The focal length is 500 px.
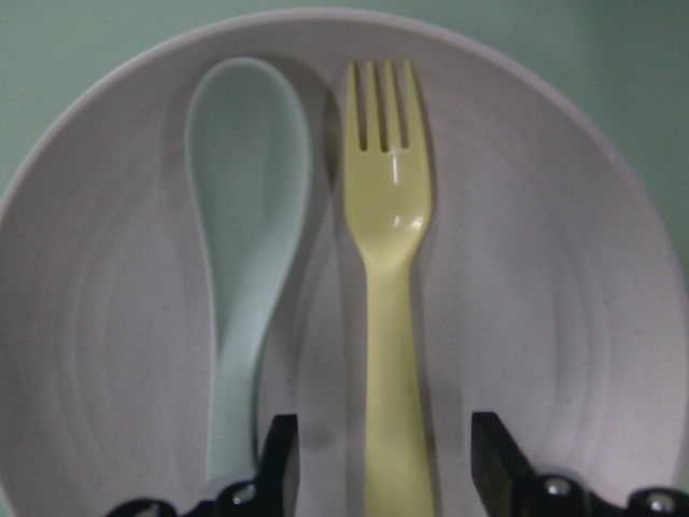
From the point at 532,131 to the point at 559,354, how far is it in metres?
0.067

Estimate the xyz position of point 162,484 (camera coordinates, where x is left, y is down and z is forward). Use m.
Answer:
(0.063, 0.076, 0.170)

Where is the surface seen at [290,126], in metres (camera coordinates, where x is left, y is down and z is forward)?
(0.016, -0.039, 0.145)

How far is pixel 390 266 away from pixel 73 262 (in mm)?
96

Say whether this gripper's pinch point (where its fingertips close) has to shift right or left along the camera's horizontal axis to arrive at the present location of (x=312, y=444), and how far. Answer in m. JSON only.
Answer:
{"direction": "left", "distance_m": 0.023}

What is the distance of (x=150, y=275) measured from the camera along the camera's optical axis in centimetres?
15.9

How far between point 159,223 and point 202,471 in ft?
0.276

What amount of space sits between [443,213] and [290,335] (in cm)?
6.1

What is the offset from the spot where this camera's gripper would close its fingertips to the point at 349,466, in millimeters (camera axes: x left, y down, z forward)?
(11, 11, 6)

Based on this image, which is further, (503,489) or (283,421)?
(283,421)

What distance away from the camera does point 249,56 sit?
13.5cm

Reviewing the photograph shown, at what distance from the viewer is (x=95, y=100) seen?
0.130 meters

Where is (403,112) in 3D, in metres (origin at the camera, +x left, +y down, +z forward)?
(-0.016, -0.042, 0.142)

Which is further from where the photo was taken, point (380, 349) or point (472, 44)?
point (380, 349)

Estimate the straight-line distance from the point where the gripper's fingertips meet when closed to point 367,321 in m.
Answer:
0.039

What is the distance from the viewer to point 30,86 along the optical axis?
16.1 centimetres

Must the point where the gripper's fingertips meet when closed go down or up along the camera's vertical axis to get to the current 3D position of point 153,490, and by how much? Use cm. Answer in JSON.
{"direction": "down", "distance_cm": 2.1}

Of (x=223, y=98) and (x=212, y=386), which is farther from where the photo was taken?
(x=212, y=386)

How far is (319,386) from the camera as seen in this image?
162 mm

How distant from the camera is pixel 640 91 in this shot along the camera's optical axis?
14.9cm

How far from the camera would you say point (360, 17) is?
123 mm

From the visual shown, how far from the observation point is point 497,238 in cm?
15.0

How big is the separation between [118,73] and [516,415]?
0.495 feet

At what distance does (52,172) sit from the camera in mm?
137

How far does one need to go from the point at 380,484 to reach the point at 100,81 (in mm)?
140
